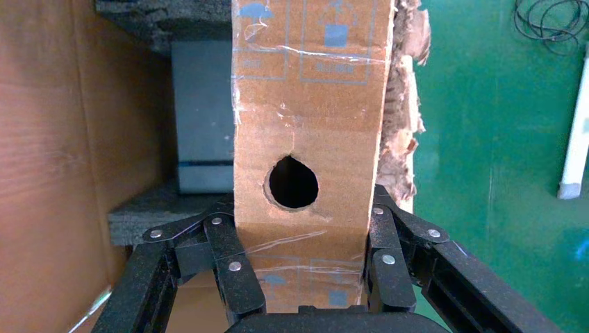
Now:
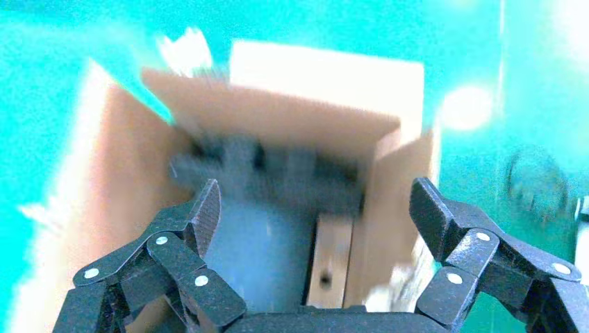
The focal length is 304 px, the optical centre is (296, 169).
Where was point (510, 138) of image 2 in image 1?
out of view
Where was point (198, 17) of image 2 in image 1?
out of view
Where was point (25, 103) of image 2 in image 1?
out of view
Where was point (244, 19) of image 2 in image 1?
out of view
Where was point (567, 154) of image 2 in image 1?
out of view
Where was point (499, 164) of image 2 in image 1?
out of view
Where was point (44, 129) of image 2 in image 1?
out of view
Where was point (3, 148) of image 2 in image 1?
out of view
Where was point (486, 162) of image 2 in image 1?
out of view
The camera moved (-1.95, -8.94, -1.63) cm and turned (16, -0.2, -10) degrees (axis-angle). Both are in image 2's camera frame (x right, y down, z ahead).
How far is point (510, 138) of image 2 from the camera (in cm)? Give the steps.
In image 1: out of view, so can't triangulate
Depth ≈ 44.1 cm
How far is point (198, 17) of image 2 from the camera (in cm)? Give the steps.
In image 1: out of view, so can't triangulate
Depth ≈ 43.3 cm
